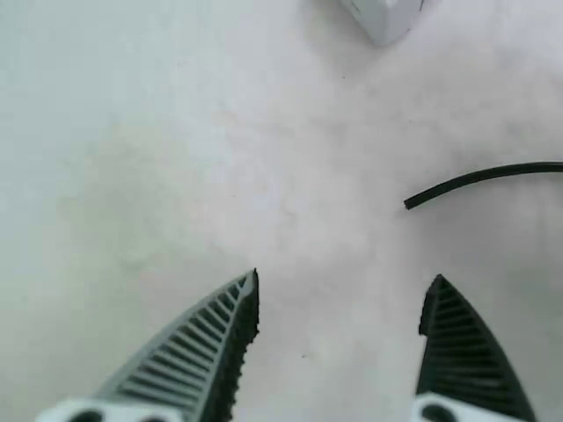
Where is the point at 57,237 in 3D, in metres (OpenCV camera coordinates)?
(-0.112, 0.013, 0.200)

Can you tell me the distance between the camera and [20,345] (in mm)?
193

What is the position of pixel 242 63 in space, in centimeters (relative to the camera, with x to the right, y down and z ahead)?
(-1.9, -7.1, 19.2)

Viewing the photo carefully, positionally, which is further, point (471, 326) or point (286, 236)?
point (286, 236)

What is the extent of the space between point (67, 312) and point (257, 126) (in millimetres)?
126

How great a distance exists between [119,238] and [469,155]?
6.26 inches

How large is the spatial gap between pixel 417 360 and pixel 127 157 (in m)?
0.159

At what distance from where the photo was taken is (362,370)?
152 mm

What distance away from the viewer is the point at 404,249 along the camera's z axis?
15.6cm

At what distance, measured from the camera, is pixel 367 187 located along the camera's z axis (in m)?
0.165

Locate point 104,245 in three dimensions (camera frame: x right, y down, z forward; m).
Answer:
(-0.086, 0.017, 0.192)

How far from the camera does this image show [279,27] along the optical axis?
19.0 cm

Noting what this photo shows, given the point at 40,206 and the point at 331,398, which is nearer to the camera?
the point at 331,398

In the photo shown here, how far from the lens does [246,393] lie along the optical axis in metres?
0.161

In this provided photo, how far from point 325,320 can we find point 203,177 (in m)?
0.084

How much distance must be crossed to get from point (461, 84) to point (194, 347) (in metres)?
0.144

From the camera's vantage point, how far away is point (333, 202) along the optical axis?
0.548ft

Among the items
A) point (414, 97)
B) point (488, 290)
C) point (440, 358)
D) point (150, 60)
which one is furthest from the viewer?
point (150, 60)

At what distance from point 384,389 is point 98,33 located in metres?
0.226

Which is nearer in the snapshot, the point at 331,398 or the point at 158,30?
the point at 331,398

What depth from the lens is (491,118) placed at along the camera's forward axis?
6.19 inches

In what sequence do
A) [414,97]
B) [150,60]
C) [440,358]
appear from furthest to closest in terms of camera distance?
[150,60] → [414,97] → [440,358]

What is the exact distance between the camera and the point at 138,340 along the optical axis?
17.8 centimetres
